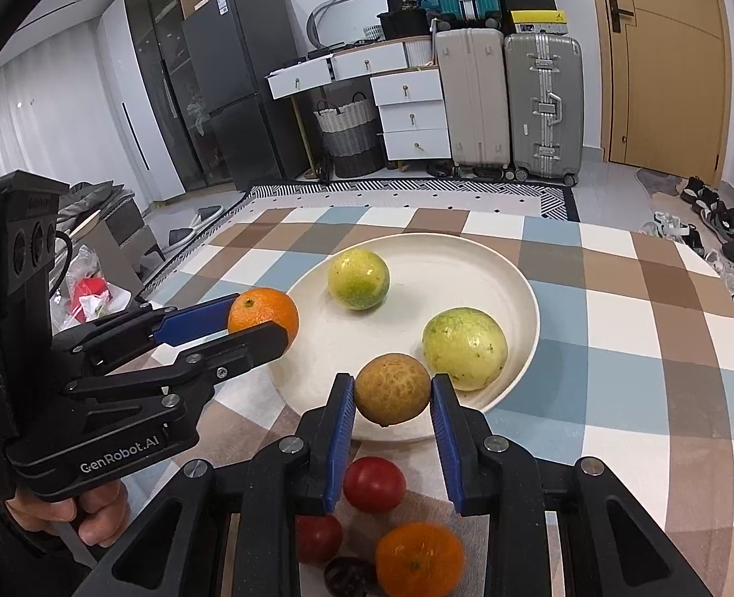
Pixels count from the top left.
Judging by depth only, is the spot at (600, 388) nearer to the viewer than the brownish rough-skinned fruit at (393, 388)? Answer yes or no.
no

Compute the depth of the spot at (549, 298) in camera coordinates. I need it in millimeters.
232 millimeters

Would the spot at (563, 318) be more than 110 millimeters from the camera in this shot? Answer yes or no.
yes

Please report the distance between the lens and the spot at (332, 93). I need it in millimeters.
1848 millimeters

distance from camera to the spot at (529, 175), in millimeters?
1366 millimeters

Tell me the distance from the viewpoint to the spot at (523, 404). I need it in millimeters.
175 millimeters

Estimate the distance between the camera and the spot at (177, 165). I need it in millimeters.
2366 millimeters

